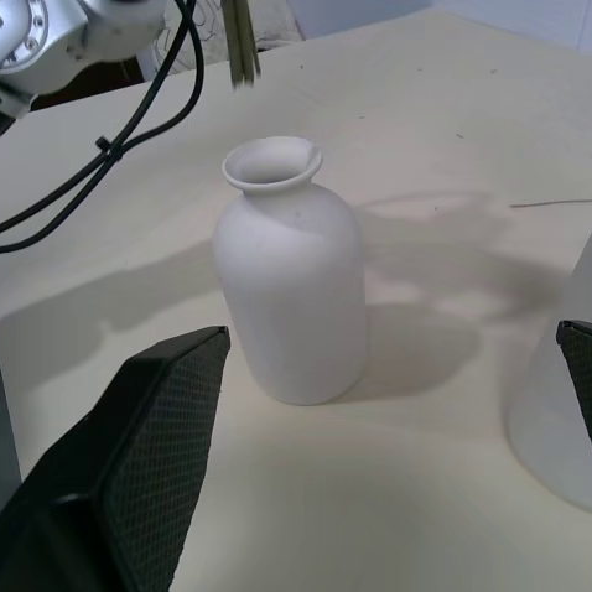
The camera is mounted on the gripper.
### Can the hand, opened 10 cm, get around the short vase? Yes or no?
yes

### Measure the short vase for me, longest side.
15.2 cm

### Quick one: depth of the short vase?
23.4 cm

